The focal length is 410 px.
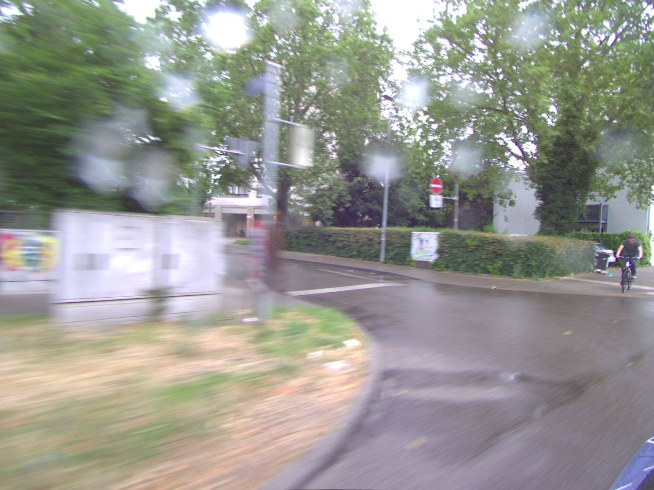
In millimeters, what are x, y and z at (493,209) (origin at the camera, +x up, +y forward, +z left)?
(3005, 35280, -14647)

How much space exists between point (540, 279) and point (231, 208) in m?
44.2

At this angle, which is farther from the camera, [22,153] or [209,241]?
[22,153]

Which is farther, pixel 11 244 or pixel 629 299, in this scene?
pixel 629 299

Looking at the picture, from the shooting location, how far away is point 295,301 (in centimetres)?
806

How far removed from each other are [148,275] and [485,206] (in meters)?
33.7

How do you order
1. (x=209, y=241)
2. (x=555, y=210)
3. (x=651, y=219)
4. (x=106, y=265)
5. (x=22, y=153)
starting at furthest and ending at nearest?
(x=651, y=219)
(x=555, y=210)
(x=22, y=153)
(x=209, y=241)
(x=106, y=265)

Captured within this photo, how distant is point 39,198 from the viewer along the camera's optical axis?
7291 mm

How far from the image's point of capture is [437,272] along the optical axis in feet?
50.1

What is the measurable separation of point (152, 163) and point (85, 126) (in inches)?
72.9

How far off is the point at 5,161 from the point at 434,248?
1359 cm

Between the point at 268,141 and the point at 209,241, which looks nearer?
the point at 268,141

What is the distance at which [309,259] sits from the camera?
19.2 metres

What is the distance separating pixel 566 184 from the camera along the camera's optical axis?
721 inches

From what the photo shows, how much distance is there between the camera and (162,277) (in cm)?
563

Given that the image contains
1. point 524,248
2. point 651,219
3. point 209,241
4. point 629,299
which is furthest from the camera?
point 651,219

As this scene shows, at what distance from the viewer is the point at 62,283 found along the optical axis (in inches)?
192

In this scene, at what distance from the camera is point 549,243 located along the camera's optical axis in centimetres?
1461

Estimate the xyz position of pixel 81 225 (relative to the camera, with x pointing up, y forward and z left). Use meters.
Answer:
(0.23, 4.99, 2.98)

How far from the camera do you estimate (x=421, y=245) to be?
16.8 metres

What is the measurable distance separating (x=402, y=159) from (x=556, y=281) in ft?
57.2

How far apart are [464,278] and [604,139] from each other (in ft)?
30.6

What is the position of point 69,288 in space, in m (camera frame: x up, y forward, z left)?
(-0.50, 4.94, 3.09)
